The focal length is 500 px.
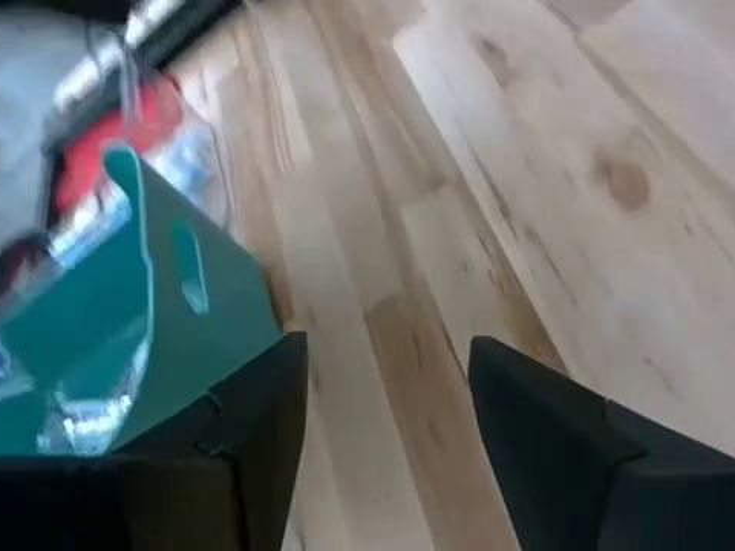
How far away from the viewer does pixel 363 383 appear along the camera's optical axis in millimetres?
276

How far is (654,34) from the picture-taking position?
0.27 m

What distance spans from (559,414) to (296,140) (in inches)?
13.85

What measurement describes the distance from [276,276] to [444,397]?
15.1 cm

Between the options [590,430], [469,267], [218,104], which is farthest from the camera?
[218,104]

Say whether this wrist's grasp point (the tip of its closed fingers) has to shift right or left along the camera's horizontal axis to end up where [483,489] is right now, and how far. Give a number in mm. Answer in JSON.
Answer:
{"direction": "right", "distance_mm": 46}

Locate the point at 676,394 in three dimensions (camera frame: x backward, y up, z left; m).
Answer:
(-0.201, -0.048, -0.123)

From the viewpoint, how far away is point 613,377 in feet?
0.70

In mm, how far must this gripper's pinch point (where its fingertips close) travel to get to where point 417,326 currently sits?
165

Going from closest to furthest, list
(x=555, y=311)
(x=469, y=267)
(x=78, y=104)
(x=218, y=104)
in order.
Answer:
(x=555, y=311) → (x=469, y=267) → (x=218, y=104) → (x=78, y=104)

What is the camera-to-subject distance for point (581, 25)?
29.3 cm

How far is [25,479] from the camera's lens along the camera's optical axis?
0.109 feet

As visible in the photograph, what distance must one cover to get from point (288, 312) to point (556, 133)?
0.630 feet

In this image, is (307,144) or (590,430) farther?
(307,144)

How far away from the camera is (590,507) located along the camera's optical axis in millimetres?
65

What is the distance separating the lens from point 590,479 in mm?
64

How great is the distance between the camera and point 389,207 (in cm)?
31.5

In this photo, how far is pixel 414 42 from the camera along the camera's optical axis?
14.26 inches

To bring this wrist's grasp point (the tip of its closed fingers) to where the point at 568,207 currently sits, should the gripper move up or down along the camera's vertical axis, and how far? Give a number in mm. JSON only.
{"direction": "up", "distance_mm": 54}

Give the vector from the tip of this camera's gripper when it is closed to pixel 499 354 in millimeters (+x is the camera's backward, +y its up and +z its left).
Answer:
(13, 5, -20)

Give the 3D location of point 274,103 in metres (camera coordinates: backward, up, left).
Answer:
(-0.425, 0.148, 0.080)

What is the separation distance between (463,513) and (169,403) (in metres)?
0.14

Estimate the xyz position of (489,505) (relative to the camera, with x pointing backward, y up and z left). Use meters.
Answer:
(-0.220, -0.102, -0.054)

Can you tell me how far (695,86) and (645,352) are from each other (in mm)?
135

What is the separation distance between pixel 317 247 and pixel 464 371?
13.5 centimetres

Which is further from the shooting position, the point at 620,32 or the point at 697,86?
the point at 620,32
